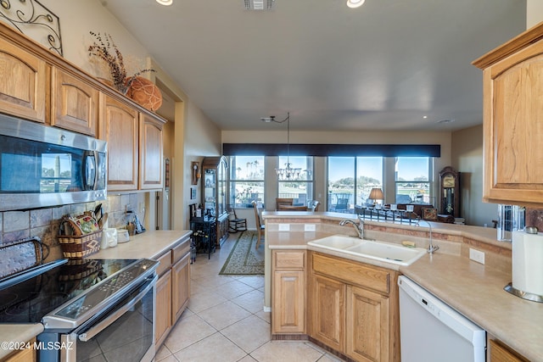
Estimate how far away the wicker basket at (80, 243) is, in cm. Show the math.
Endpoints: (59, 246), (102, 240)
True size ~ 30.5 cm
Apparent size = sqrt((102 - 59)**2 + (246 - 240)**2) = 43 px
Focal length ~ 230 px
Depth = focal length * true size / apparent size = 230 * 30.5 / 43 = 163.1 cm
